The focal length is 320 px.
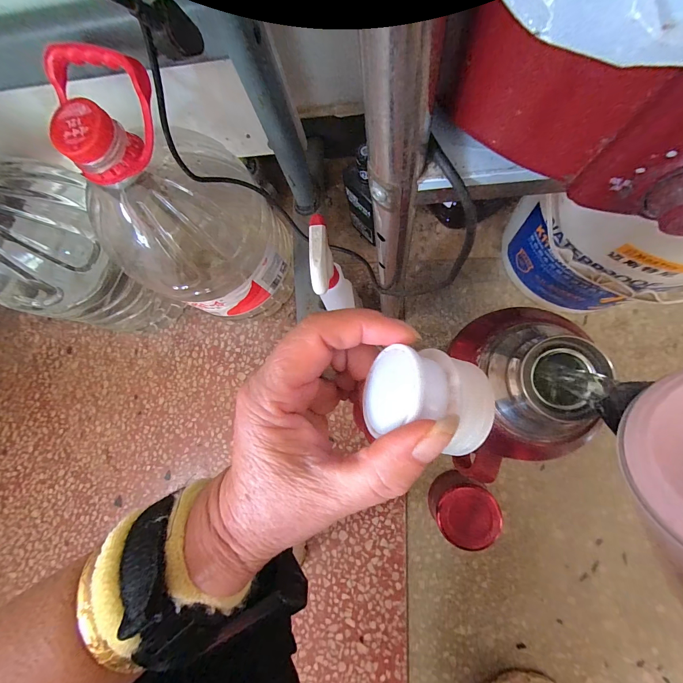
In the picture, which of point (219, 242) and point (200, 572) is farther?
point (219, 242)

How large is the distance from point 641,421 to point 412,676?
25.10 inches

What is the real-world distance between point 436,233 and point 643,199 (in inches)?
21.64

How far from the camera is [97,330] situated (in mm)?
731

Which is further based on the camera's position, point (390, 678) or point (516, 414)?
point (390, 678)

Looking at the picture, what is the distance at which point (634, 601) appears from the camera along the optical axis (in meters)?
0.514

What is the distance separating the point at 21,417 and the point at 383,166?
3.122 ft

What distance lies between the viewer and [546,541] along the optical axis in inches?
21.54

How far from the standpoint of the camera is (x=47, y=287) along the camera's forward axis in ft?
1.589

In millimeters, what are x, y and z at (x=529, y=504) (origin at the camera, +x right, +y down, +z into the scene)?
(329, 284, 560)

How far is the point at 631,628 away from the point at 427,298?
0.634 meters

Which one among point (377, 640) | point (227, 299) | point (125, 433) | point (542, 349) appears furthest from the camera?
point (125, 433)

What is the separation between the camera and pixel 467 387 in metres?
0.120

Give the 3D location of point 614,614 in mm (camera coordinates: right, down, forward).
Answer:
(444, 443, 520)

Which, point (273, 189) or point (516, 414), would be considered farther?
point (273, 189)

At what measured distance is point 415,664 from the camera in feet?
1.789

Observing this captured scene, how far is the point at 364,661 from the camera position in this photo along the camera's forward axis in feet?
1.829

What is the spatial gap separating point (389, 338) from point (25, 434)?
951 millimetres

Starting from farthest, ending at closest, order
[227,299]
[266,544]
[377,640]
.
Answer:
[377,640] > [227,299] > [266,544]

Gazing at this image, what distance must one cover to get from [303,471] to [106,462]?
0.762m

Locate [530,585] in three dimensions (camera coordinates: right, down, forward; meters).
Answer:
(0.319, 0.412, 0.541)

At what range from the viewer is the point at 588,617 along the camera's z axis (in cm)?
52.5

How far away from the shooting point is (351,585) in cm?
57.8
